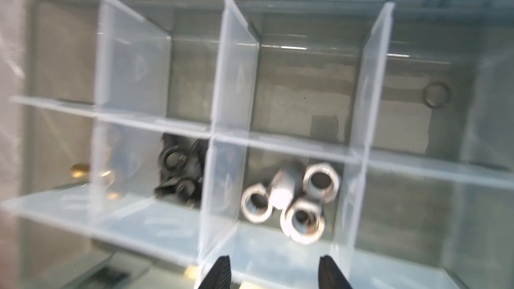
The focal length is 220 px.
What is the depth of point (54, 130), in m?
0.166
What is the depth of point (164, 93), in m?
0.173
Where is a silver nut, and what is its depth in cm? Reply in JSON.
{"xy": [256, 207], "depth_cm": 16.0}
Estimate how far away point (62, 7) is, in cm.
15.0
